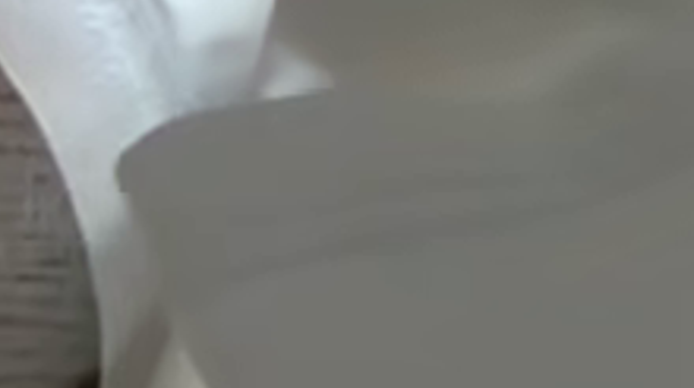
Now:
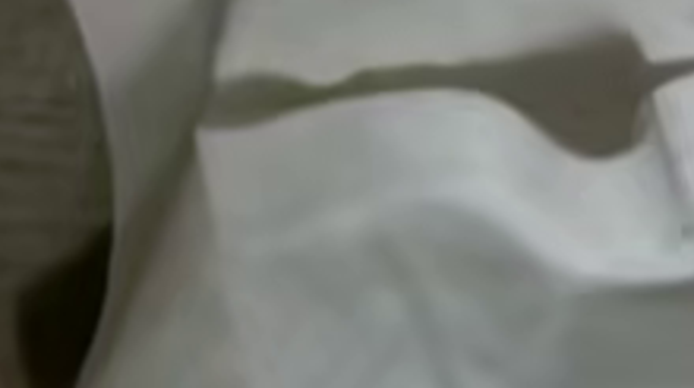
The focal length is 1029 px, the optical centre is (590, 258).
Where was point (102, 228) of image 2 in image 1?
[90, 374]
